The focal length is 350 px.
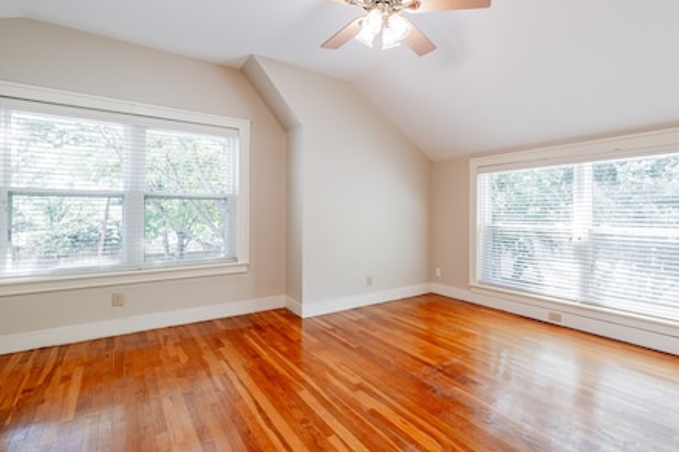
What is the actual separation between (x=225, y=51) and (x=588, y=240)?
4.14 m

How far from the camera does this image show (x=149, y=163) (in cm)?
380

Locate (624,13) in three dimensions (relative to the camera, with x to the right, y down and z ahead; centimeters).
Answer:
(191, -143, 201)

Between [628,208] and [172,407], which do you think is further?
[628,208]

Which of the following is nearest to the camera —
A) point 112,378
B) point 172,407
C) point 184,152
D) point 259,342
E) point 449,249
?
point 172,407

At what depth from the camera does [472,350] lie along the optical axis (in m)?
2.86

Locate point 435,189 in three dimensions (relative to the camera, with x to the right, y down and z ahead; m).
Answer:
(1.49, -0.55, 5.01)

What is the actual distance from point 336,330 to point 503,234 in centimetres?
237

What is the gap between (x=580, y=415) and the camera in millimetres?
1855

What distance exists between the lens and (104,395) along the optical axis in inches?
100

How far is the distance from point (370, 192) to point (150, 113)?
96.5 inches

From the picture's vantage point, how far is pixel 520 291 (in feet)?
12.5

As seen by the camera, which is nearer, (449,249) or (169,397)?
(169,397)

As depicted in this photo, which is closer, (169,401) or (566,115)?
(169,401)

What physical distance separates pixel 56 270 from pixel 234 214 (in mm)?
1543

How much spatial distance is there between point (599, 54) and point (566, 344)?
8.04 ft

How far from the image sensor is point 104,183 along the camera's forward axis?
11.8ft

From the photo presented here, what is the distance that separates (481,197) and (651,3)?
2.66 metres

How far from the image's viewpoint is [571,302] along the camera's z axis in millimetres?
3294

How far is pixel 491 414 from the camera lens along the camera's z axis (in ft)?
6.39

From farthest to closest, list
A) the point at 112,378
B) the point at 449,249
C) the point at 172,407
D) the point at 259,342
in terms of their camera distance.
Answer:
the point at 449,249 > the point at 259,342 > the point at 112,378 > the point at 172,407

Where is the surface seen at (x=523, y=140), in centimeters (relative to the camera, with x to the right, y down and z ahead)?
(213, -98, 363)

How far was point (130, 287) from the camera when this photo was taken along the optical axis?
373cm
